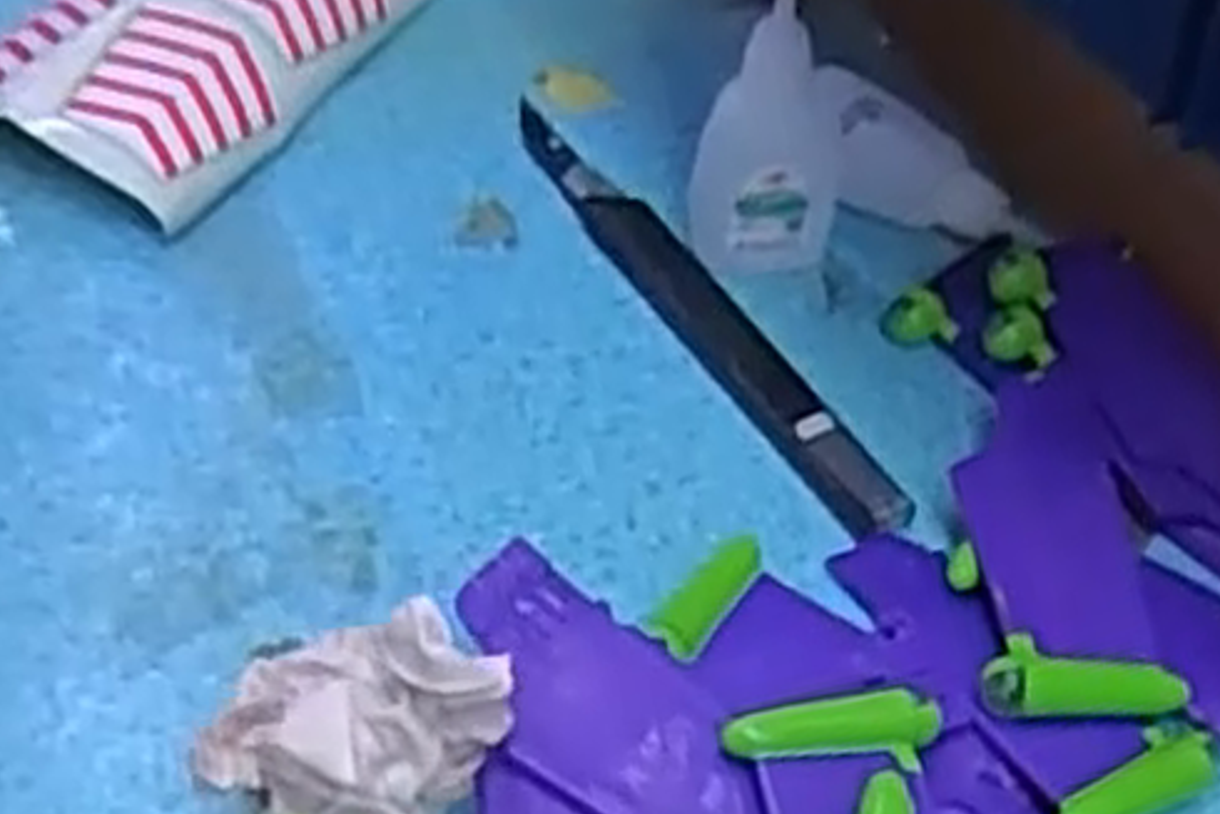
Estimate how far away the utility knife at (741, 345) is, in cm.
47.0
